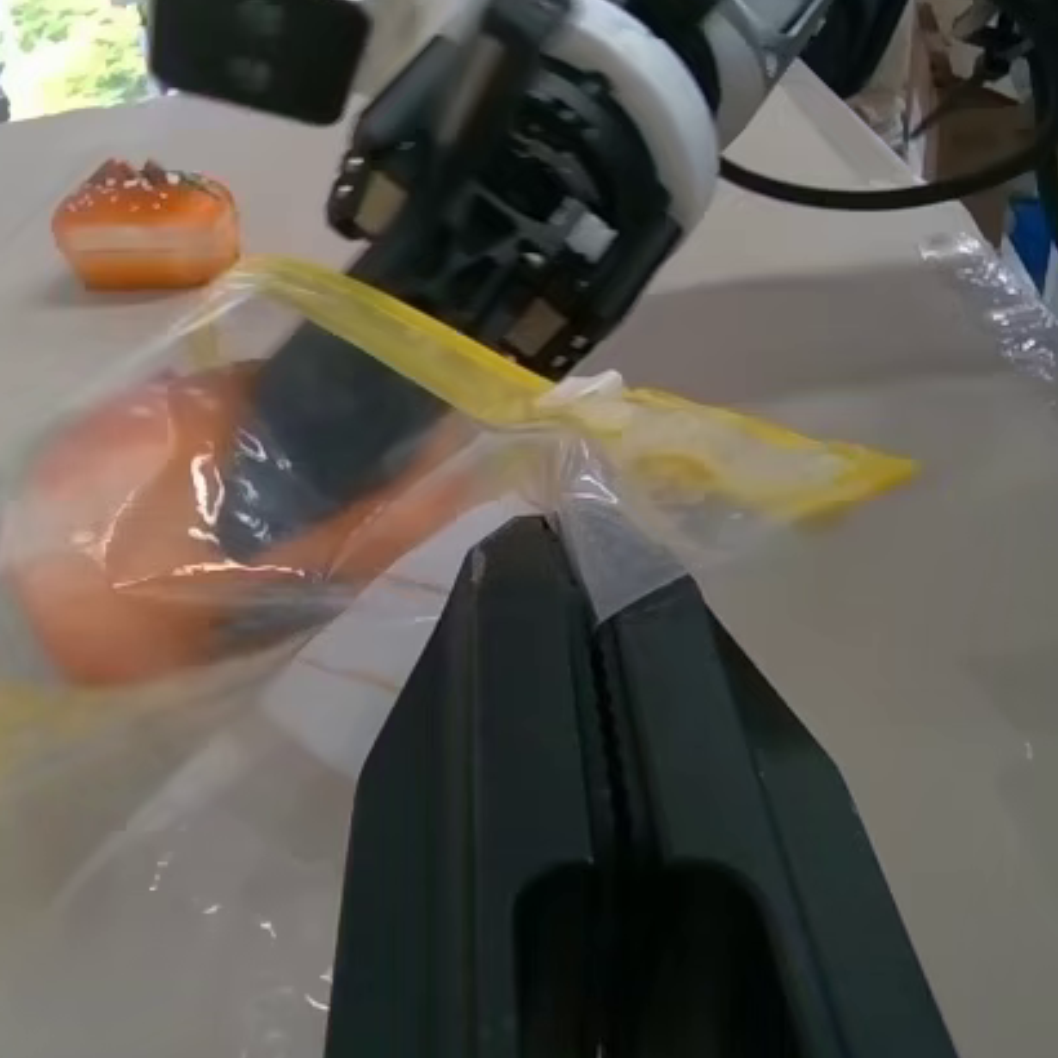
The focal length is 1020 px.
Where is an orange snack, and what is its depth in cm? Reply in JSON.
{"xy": [143, 228], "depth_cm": 38.7}
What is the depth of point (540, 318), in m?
0.184
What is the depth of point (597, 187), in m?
0.177
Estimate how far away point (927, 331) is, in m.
0.276
